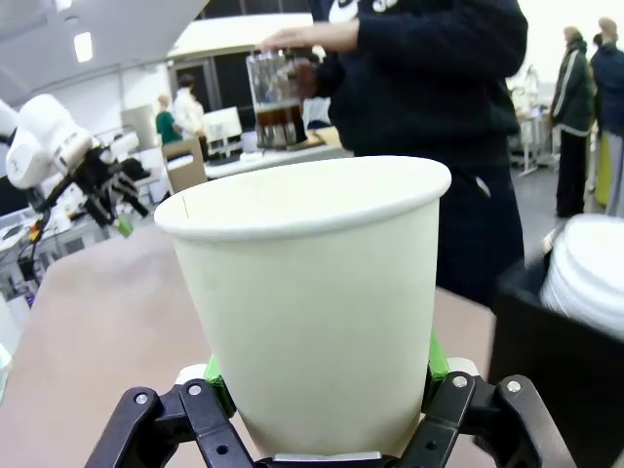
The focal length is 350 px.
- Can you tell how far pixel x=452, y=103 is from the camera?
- 474 millimeters.
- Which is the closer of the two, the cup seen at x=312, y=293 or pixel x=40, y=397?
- The cup seen at x=312, y=293.
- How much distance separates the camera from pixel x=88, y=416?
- 303 millimeters.
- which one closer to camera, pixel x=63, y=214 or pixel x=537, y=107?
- Pixel x=63, y=214.
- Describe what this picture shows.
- In a busy indoor workspace, a black gripper has hold of a pale cup over a table, while a person in dark clothes stands behind with their hands at a clear container of dark liquid, and a white robot arm is at the left.
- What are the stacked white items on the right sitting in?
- A black box-like holder
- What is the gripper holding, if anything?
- The gripper is holding a white paper cup.
